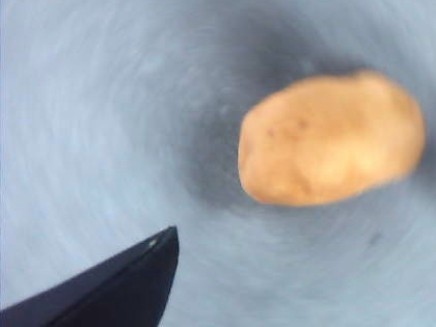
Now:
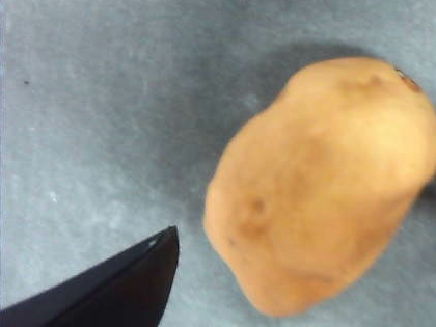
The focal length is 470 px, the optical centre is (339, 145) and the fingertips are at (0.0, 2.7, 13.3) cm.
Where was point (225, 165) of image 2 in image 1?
[299, 92]
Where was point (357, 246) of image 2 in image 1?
[343, 181]
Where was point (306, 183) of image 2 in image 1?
[342, 130]
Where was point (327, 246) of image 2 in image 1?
[327, 171]
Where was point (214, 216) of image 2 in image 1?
[271, 112]
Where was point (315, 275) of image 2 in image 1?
[305, 182]
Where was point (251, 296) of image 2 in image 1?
[254, 171]
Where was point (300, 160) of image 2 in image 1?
[347, 116]
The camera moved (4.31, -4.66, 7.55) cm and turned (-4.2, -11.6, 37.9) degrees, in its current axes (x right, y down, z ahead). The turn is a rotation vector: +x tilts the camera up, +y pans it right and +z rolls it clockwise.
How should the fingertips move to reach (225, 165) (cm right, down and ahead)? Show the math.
Same point in image 1: (299, 92)
Lens distortion: small
Corrected for the turn = (299, 92) rotated by (4.2, 11.6, -37.9) degrees = (352, 65)
Parallax in x = 352 - 225 = 127 px
Pixels from centre = 352 - 339 = 13 px
Depth = (focal length × move right - pixels from centre × move ahead) / parallax = (470 × 4.31 - 13 × 7.55) / 127 = (2025.7 - 98.15) / 127 = 1927.55 / 127 = 15.2 cm
Right of the camera = (x - centre x) × depth / focal length = (225 - 339) × 15.2 / 470 = -3.7 cm
Down from the camera = (y - centre y) × depth / focal length = (165 - 145) × 15.2 / 470 = 0.6 cm
From the fingertips = (right, down, depth) - fingertips = (-3.7, 0.6, 15.2) - (0.0, 2.7, 13.3) = (-3.7, -2.1, 1.9) cm
Between the fingers? no
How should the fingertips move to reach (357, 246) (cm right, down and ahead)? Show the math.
Same point in image 1: (343, 181)
Lens distortion: small
Corrected for the turn = (343, 181) rotated by (4.2, 11.6, -37.9) degrees = (443, 108)
Parallax in y = 108 - 246 = -138 px
Pixels from centre = 108 - 145 = -37 px
Depth = (focal length × move down - pixels from centre × move ahead) / parallax = (470 × (-4.66) - (-37) × 7.55) / (-138) = (-2190.2 - (-279.35)) / (-138) = -1910.85 / (-138) = 13.8 cm
Right of the camera = (x - centre x) × depth / focal length = (357 - 339) × 13.8 / 470 = 0.5 cm
Down from the camera = (y - centre y) × depth / focal length = (246 - 145) × 13.8 / 470 = 3.0 cm
From the fingertips = (right, down, depth) - fingertips = (0.5, 3.0, 13.8) - (0.0, 2.7, 13.3) = (0.5, 0.3, 0.5) cm
Between the fingers? yes
